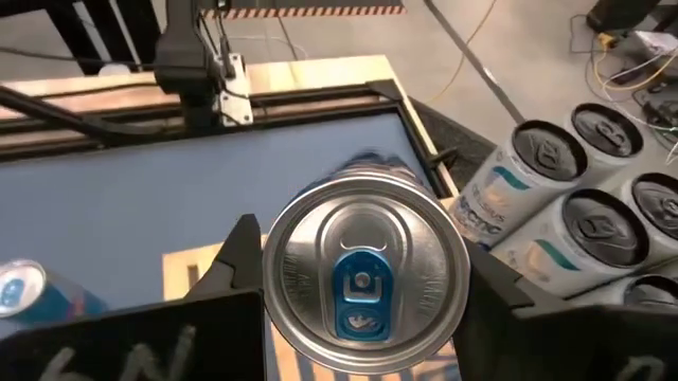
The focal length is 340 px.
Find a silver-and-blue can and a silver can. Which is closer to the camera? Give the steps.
Silver-and-blue can: pixel (40, 297), depth ≈ 31.1 cm
Silver can: pixel (368, 265), depth ≈ 8.5 cm
Compare the depths: 8.5 < 31.1
Answer: silver can
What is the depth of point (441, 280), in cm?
8.5
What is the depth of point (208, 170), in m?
0.551
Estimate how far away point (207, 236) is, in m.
0.494
